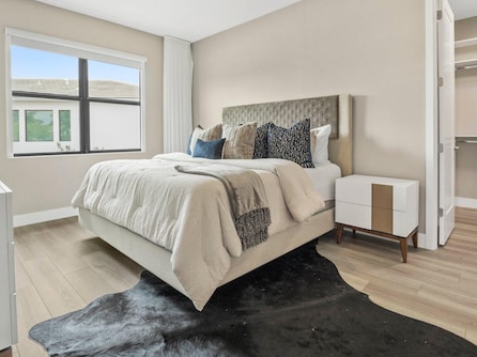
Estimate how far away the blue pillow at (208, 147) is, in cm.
311.3
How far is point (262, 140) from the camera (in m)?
3.033
